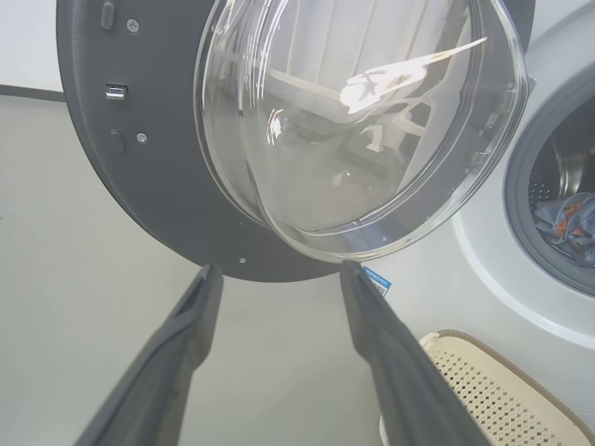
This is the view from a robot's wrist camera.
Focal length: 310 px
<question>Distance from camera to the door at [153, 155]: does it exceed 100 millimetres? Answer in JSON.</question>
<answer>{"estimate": true}</answer>
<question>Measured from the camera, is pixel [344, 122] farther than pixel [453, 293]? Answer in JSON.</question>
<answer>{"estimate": false}</answer>
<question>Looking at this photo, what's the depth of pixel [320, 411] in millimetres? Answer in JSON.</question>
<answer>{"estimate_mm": 507}</answer>
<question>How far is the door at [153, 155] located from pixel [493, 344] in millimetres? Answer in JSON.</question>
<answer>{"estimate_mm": 613}</answer>
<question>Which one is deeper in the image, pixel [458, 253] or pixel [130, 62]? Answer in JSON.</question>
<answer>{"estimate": "pixel [458, 253]"}</answer>
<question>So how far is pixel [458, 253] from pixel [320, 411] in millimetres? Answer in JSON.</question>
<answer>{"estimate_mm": 354}</answer>
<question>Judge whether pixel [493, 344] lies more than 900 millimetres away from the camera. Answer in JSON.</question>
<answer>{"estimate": false}</answer>
